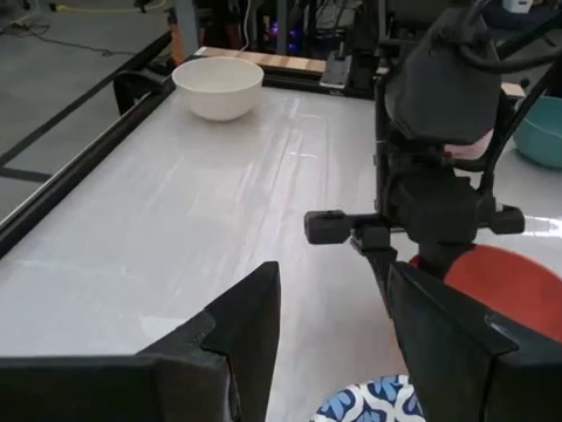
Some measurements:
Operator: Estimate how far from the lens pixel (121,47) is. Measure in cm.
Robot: around 321.3 cm
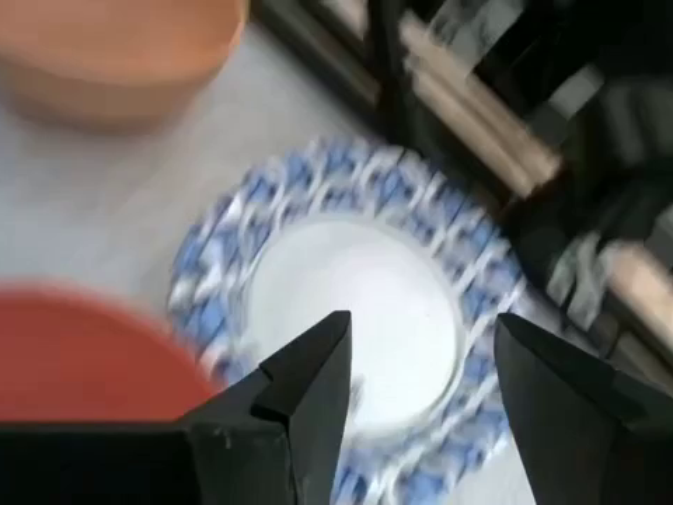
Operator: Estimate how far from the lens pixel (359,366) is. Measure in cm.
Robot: around 25.6 cm
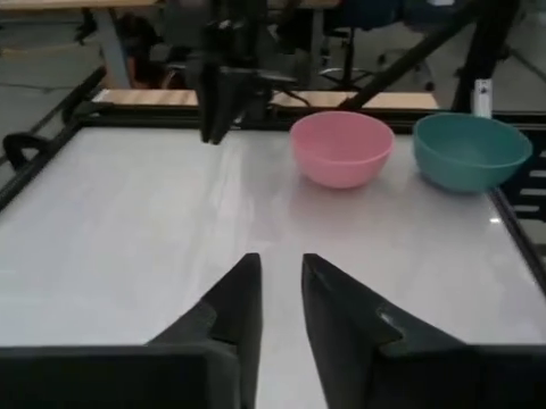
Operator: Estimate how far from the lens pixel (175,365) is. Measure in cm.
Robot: around 3.4 cm
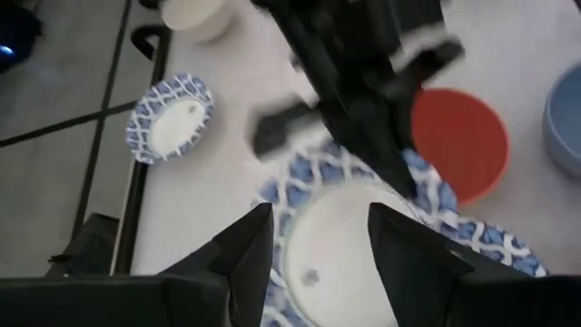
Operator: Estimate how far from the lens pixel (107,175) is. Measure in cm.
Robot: around 177.6 cm
